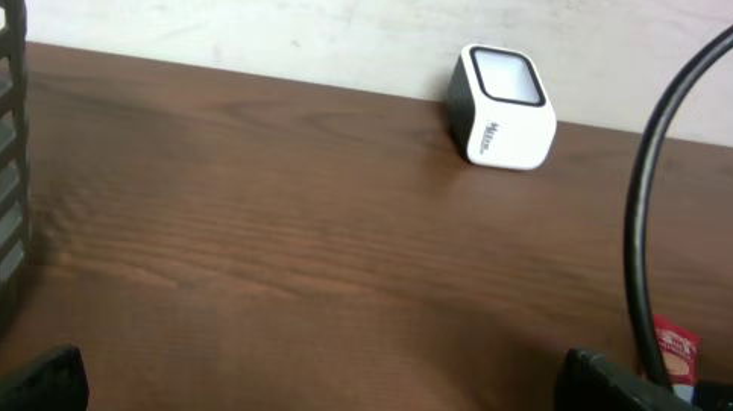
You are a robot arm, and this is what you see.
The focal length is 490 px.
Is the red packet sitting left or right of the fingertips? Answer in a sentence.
To bring the tool in line with the red packet, nudge it right.
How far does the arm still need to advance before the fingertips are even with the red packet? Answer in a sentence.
Looking down the gripper's axis, the fingertips are behind the red packet by 192 mm.
